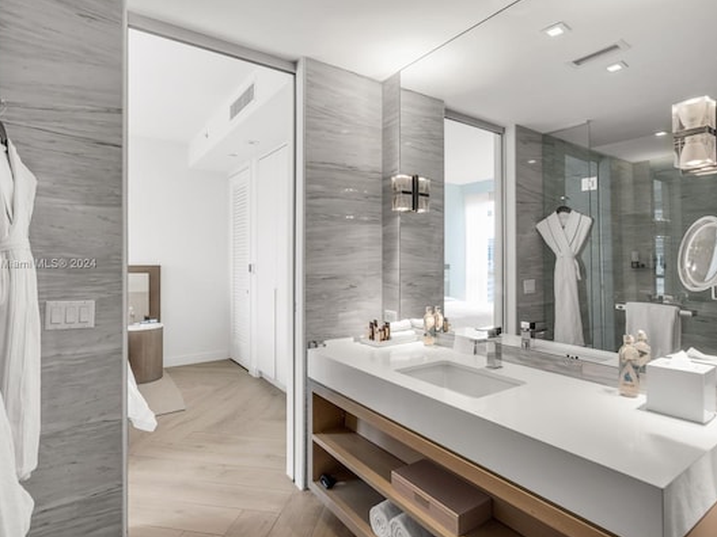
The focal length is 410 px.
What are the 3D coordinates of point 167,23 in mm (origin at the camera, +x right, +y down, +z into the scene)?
(-934, -1200, 1998)

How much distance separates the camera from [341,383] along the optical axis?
201 centimetres

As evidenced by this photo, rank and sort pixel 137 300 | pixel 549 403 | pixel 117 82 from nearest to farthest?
pixel 549 403, pixel 117 82, pixel 137 300

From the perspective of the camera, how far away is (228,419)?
11.2 ft

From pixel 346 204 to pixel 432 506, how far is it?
1652mm

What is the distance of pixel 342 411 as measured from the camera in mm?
2344

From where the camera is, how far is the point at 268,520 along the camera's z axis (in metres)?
2.13

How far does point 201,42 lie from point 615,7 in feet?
6.16

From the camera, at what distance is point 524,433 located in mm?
1173

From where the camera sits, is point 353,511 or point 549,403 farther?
point 353,511

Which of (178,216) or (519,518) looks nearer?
(519,518)

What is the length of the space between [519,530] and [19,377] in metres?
1.84

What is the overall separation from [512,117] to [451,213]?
587 millimetres

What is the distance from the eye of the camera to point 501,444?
124 centimetres

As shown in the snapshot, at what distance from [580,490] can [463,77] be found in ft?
6.51

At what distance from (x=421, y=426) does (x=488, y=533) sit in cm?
47

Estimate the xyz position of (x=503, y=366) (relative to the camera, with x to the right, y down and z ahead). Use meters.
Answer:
(0.65, 0.44, 1.87)

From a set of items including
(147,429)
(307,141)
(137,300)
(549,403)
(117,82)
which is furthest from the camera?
(137,300)

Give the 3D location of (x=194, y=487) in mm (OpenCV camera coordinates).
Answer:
(-955, 1278, 2413)

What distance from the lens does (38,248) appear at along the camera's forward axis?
1661 millimetres

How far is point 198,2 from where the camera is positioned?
1.83 metres

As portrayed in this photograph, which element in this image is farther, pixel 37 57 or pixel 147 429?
pixel 147 429

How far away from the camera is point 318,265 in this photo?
241 centimetres
